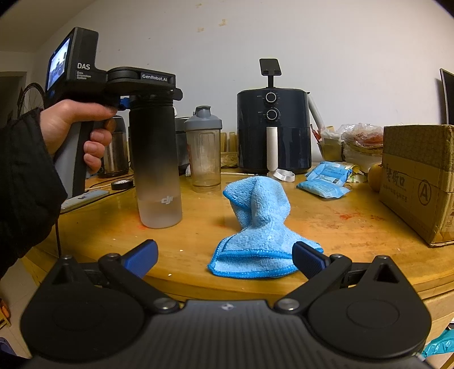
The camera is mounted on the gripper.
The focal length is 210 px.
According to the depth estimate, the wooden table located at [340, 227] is eleven inches from the camera.
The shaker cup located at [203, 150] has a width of three inches.
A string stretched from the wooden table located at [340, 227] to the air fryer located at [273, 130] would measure fifteen inches.
